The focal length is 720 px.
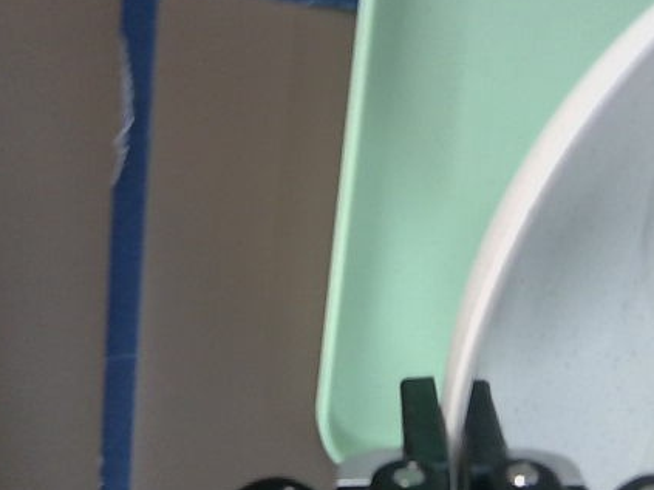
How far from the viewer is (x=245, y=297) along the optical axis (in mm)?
247

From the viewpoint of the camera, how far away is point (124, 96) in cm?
21.4

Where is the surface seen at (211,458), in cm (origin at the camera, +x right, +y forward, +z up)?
(-4.1, 26.0, -7.5)

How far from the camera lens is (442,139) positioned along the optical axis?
0.840 ft

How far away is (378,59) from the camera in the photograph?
238 millimetres

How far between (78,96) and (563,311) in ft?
0.473

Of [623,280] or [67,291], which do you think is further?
[67,291]

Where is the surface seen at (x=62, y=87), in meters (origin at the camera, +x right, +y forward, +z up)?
(-0.073, 0.208, 0.044)

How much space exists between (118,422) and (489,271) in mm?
158

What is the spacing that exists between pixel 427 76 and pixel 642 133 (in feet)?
0.344

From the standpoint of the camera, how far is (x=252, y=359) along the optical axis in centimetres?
25.5

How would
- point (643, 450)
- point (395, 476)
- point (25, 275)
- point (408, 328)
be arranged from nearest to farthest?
point (395, 476) < point (643, 450) < point (25, 275) < point (408, 328)

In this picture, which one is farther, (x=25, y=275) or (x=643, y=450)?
(x=25, y=275)

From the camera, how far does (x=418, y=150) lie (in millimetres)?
253

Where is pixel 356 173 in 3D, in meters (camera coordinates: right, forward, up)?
(0.010, 0.246, 0.024)

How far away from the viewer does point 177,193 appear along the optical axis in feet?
0.749

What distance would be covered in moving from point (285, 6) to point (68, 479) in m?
0.166

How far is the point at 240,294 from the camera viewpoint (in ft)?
0.807

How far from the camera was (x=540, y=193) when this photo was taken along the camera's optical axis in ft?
0.424

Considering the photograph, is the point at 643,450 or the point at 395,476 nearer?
the point at 395,476

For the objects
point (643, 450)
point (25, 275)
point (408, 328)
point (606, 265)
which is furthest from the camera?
point (408, 328)

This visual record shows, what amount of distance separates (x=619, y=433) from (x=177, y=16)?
17.0 centimetres

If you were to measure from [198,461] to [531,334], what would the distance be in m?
0.143
